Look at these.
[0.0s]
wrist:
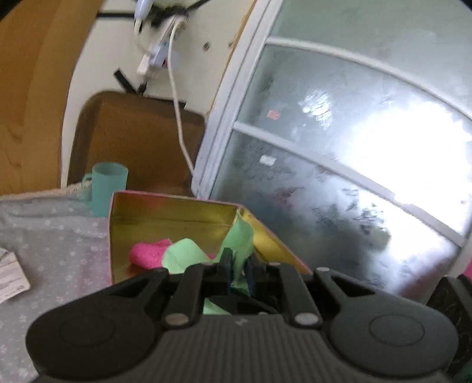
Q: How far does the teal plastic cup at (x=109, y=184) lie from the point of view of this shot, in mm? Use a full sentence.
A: The teal plastic cup at (x=109, y=184) lies at roughly 354 mm from the camera.
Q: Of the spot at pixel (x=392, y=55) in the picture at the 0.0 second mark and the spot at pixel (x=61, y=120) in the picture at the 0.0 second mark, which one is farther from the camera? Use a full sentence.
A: Between the spot at pixel (x=61, y=120) in the picture at the 0.0 second mark and the spot at pixel (x=392, y=55) in the picture at the 0.0 second mark, the object deeper in the scene is the spot at pixel (x=392, y=55) in the picture at the 0.0 second mark.
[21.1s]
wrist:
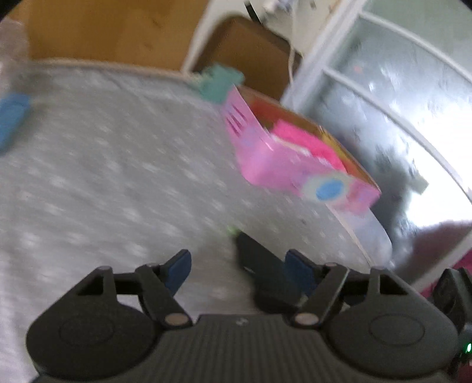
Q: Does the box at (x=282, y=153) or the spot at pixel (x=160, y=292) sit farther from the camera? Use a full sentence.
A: Of the box at (x=282, y=153) and the spot at pixel (x=160, y=292), the one with the larger depth is the box at (x=282, y=153).
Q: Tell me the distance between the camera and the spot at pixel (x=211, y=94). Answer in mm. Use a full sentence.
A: Looking through the camera, the spot at pixel (x=211, y=94) is about 475 mm away.
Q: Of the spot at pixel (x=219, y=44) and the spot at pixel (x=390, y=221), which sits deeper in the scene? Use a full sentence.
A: In this photo, of the spot at pixel (x=219, y=44) and the spot at pixel (x=390, y=221), the more distant one is the spot at pixel (x=390, y=221).
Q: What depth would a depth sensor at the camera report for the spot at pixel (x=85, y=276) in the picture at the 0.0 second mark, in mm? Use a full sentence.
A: The photo places the spot at pixel (x=85, y=276) in the picture at the 0.0 second mark at a depth of 244 mm.
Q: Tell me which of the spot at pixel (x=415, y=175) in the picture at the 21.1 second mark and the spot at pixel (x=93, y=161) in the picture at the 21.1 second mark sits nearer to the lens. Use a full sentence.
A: Of the two, the spot at pixel (x=415, y=175) in the picture at the 21.1 second mark and the spot at pixel (x=93, y=161) in the picture at the 21.1 second mark, the one nearest the camera is the spot at pixel (x=93, y=161) in the picture at the 21.1 second mark.
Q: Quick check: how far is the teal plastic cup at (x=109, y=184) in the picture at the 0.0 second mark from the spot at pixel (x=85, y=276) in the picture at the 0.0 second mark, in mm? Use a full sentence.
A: A string stretched from the teal plastic cup at (x=109, y=184) in the picture at the 0.0 second mark to the spot at pixel (x=85, y=276) in the picture at the 0.0 second mark would measure 178 mm.
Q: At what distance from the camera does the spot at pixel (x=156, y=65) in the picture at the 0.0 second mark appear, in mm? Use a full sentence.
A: The range from the camera to the spot at pixel (x=156, y=65) in the picture at the 0.0 second mark is 312 mm.
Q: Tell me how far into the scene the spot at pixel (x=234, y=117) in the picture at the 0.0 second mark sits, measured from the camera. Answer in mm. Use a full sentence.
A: Measured from the camera, the spot at pixel (x=234, y=117) in the picture at the 0.0 second mark is 523 mm away.
